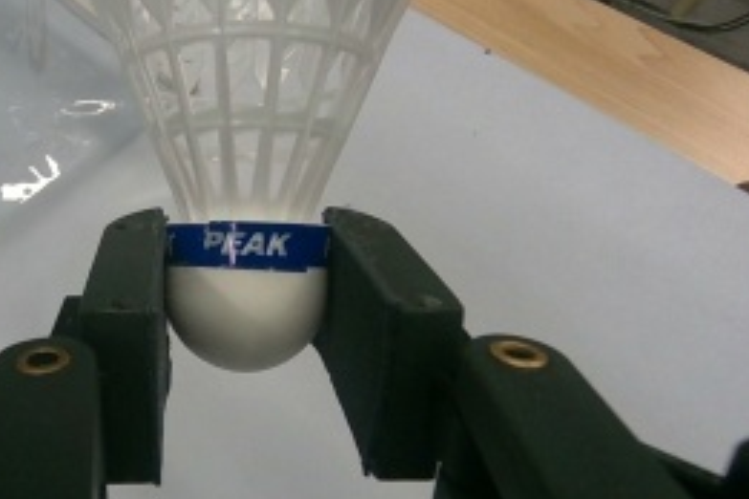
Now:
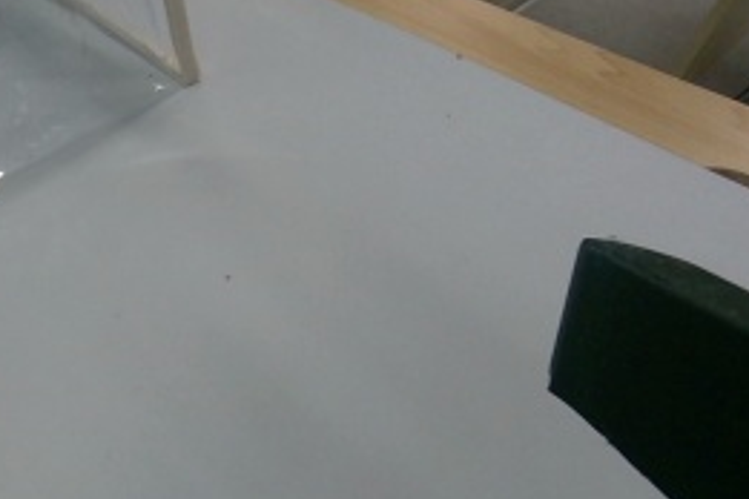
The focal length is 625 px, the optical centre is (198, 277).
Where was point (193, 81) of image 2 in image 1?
hidden
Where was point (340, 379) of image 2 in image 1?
[356, 468]
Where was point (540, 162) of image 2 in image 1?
[574, 191]
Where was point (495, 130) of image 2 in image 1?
[525, 150]
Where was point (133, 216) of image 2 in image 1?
hidden
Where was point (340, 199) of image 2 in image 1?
hidden
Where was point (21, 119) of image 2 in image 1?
[2, 145]
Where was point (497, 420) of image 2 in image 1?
out of view
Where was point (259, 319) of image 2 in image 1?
[271, 397]
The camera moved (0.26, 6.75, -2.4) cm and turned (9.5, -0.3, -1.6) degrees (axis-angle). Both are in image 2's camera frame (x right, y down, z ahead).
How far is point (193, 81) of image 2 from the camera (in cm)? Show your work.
In image 1: hidden, so can't triangulate
Depth by eye ≈ 34.0 cm
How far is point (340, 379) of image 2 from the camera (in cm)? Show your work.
In image 1: (356, 468)
Lens distortion: small
With the camera's turn undone = (356, 468) rotated by (-9.5, 0.3, 1.6) degrees = (363, 594)
Shift in y = 594 − 379 = 215 px
Pixels from centre = 594 − 277 = 317 px
Depth = (focal length × move down − pixels from centre × move ahead) / shift = (625 × 6.75 − 317 × (-2.4)) / 215 = (4218.75 − (-760.8)) / 215 = 4979.55 / 215 = 23.2 cm
